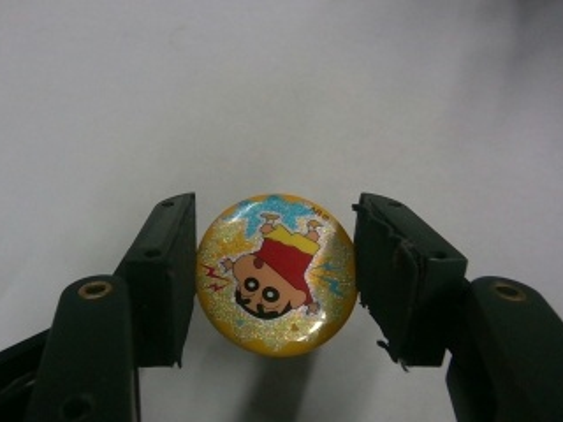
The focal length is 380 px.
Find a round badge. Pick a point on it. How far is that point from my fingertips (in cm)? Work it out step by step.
Where the fingertips would meet: at (273, 236), depth ≈ 11.4 cm
Round badge: at (275, 255), depth ≈ 9.0 cm
Ahead = object depth - fingertip depth = 9.0 - 11.4 = -2.4 cm
Right of the fingertips ≈ -0.2 cm
Down from the fingertips ≈ 0.3 cm
Total distance = √(ahead² + right² + down²) = √((-2.4)² + (-0.2)² + 0.3²) = 2.4 cm
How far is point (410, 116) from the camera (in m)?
0.167
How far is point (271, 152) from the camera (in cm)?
16.0
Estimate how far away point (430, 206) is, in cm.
14.7
